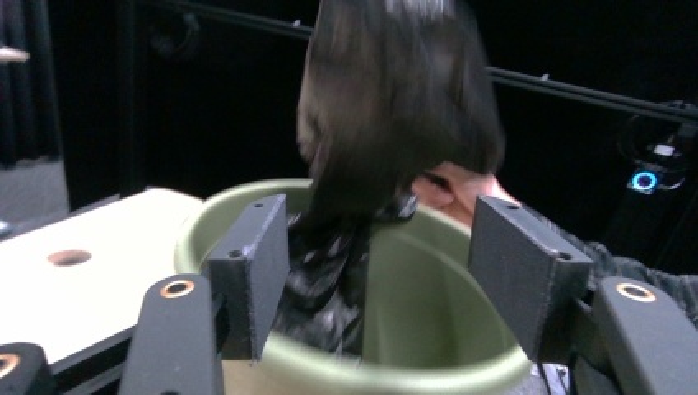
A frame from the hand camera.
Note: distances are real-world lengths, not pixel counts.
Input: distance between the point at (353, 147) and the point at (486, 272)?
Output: approx. 9.1 cm
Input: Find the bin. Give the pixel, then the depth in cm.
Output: (428, 321), 29.2 cm
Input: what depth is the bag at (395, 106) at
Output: approx. 16.2 cm
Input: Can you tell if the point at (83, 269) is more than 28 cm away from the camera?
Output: yes
